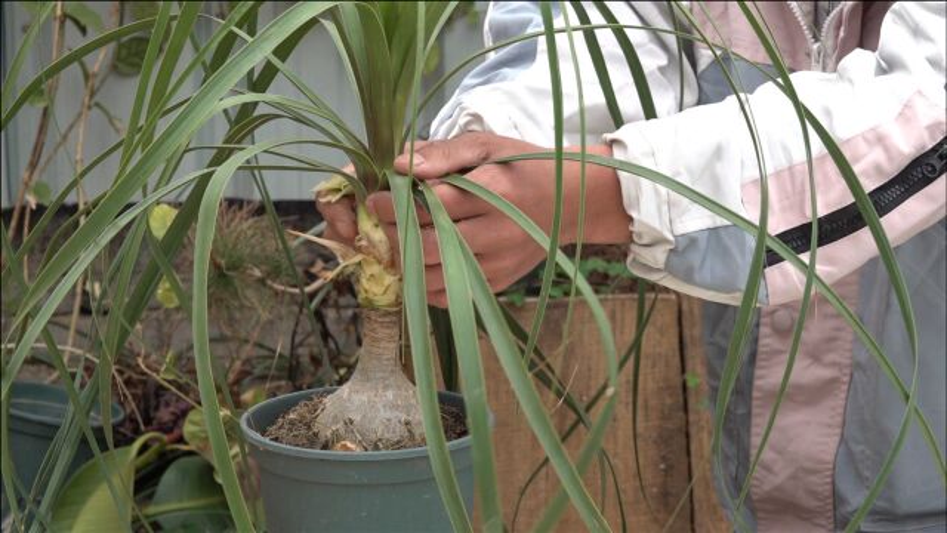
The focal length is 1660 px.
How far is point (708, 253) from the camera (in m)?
1.114
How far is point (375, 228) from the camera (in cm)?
106.3
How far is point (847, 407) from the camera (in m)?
1.408
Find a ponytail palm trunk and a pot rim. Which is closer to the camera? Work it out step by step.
Ponytail palm trunk: pixel (378, 361), depth ~ 109.1 cm
Pot rim: pixel (335, 455), depth ~ 98.9 cm
Depths: 98.9 < 109.1
Closer: pot rim
